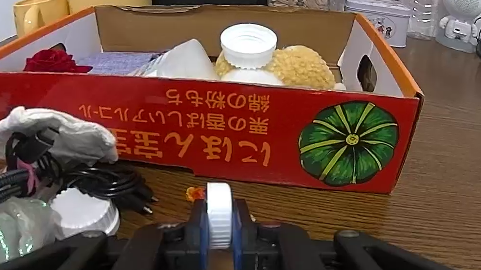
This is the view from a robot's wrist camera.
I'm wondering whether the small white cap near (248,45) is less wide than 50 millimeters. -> yes
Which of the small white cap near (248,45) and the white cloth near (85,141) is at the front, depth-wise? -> the white cloth
